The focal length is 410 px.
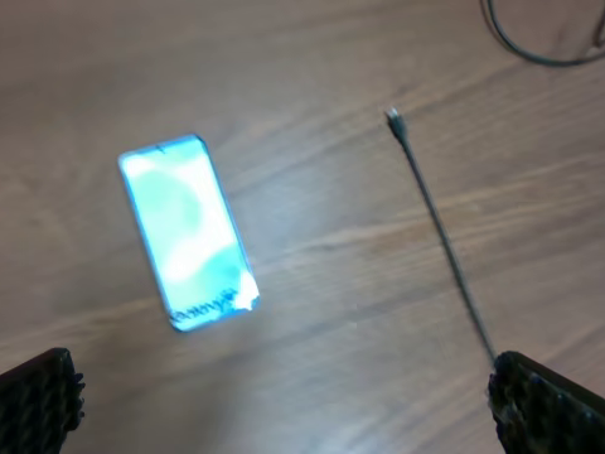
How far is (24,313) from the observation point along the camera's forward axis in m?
0.316

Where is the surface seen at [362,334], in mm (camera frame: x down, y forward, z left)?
(98, 375, -53)

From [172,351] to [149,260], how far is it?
7.9 cm

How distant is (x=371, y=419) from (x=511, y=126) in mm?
326

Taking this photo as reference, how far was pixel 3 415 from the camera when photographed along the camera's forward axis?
0.068 metres

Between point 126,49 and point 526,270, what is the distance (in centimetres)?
43.9

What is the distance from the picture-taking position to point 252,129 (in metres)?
0.379

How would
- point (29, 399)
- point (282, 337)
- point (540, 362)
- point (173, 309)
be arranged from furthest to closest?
point (540, 362)
point (282, 337)
point (173, 309)
point (29, 399)

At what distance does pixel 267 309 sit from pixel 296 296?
0.028 metres

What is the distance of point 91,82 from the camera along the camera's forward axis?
35.3 centimetres

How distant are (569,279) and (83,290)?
0.463 metres

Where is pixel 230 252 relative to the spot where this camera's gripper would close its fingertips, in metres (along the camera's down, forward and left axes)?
(-0.012, 0.256, 0.056)

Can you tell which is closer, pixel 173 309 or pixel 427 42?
pixel 173 309

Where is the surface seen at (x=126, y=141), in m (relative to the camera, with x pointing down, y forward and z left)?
(-0.075, 0.352, 0.156)

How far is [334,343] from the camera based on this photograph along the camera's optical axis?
0.368 metres

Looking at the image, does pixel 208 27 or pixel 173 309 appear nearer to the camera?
pixel 173 309

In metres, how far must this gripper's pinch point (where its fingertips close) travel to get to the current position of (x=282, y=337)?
0.272

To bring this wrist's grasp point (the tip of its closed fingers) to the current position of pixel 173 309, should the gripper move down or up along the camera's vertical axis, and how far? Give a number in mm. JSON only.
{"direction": "down", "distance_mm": 35}

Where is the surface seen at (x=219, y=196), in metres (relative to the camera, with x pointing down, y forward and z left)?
(-0.027, 0.356, 0.073)

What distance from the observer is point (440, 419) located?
1.249 feet

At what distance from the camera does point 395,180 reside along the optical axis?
1.323 ft

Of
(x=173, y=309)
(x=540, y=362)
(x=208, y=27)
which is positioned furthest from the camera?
(x=540, y=362)

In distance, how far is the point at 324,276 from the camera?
0.375 m

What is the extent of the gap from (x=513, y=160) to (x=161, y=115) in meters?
0.354

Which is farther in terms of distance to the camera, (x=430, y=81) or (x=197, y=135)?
(x=430, y=81)

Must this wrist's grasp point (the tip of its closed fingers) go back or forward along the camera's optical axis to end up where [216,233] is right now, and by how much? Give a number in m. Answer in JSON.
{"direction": "forward", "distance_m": 0.256}

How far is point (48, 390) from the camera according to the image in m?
0.080
